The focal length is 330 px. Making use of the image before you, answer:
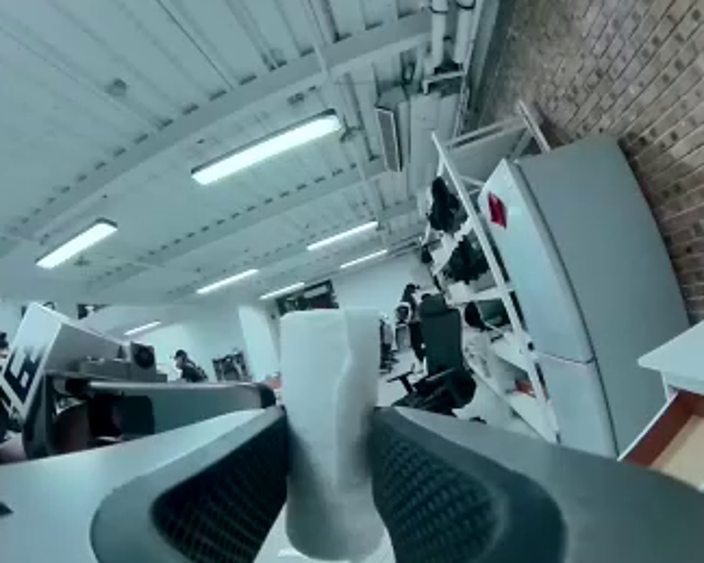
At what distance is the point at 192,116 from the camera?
2329mm

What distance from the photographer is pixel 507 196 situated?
4.797 ft

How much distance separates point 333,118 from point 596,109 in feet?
6.02

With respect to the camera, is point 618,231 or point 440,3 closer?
point 618,231

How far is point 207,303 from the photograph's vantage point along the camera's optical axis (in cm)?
449.5

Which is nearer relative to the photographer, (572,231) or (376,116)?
(572,231)

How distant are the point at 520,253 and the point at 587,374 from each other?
651 mm

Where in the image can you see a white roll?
(324, 401)

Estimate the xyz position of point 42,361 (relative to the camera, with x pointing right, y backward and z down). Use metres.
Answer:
(-0.181, -0.147, 0.053)

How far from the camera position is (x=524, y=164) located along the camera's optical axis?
1.32 m

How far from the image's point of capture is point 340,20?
194.8 cm

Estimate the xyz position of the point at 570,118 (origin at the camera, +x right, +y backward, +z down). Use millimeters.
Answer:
(1347, -1669, -950)

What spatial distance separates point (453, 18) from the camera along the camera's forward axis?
1839 millimetres

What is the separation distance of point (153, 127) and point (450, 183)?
247.0 centimetres

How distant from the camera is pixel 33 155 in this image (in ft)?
6.25

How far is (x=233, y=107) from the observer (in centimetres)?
227.9

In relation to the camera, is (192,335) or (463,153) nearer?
(463,153)

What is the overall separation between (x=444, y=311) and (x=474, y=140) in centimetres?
138.8
